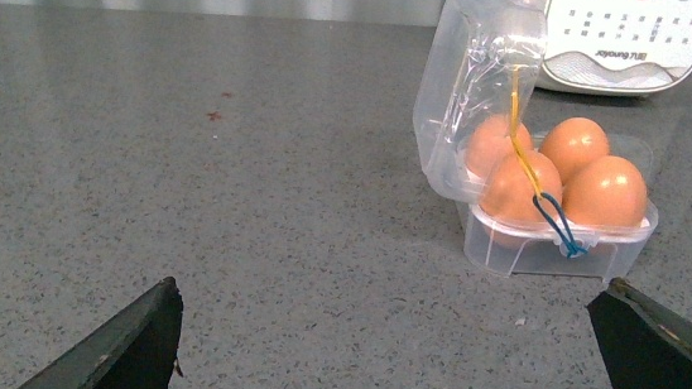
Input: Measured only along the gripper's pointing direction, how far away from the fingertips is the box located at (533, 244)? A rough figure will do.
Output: about 13cm
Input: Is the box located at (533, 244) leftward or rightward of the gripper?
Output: right
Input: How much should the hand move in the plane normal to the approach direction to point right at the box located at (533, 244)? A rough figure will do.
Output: right 9cm, then down 8cm
